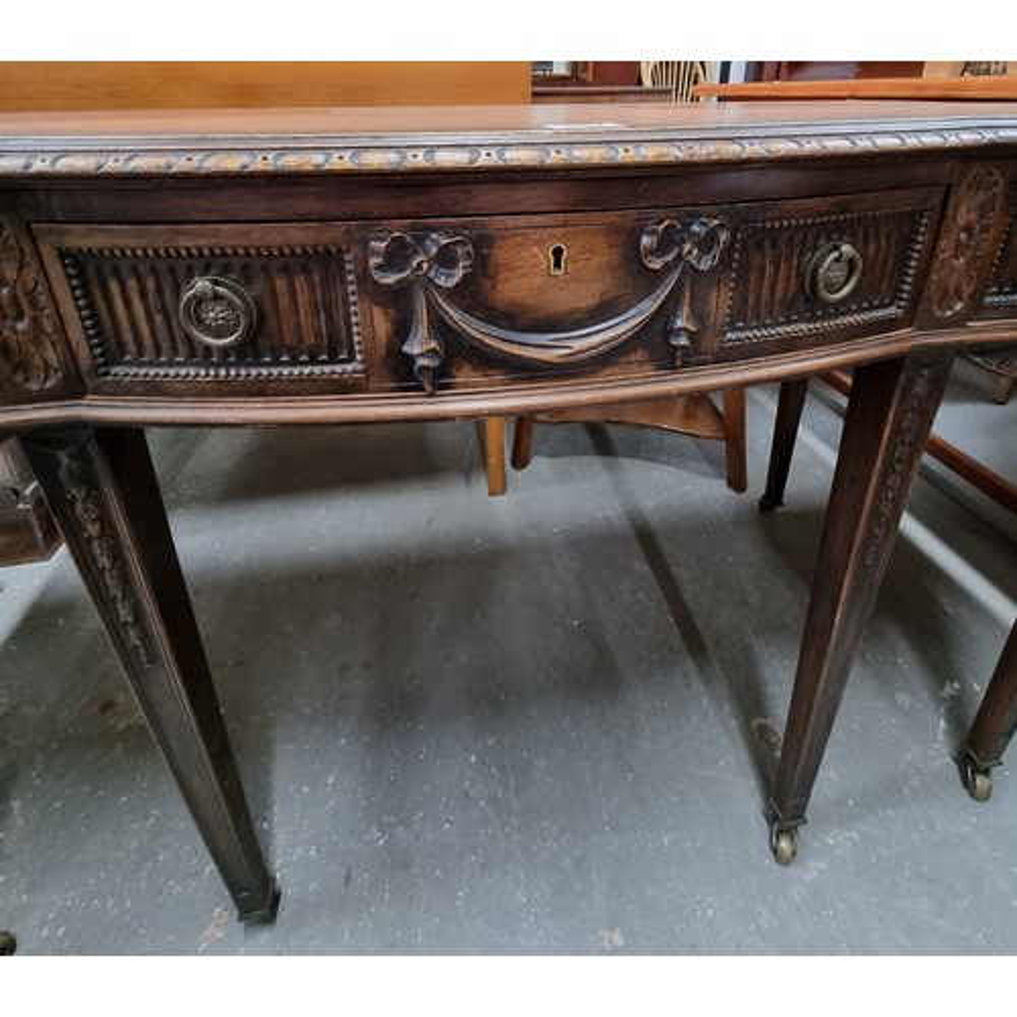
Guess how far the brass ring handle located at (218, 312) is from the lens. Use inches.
The brass ring handle located at (218, 312) is at a depth of 21.8 inches.
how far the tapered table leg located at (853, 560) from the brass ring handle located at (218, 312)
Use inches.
The segment joining the tapered table leg located at (853, 560) and the brass ring handle located at (218, 312) has a length of 23.7 inches.
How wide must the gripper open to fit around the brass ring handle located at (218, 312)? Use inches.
To fit around the brass ring handle located at (218, 312), the fingers should spread 2.0 inches.
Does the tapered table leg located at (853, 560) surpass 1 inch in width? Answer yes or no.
yes
